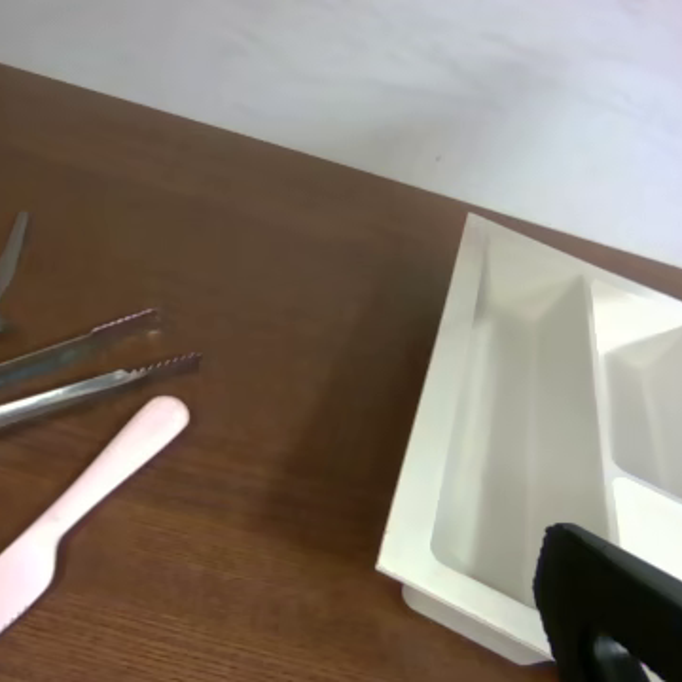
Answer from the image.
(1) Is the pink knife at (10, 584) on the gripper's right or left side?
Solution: left
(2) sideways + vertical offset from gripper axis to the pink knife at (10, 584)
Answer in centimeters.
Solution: left: 8.7 / down: 10.6
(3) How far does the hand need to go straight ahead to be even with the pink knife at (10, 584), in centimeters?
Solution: 9.1
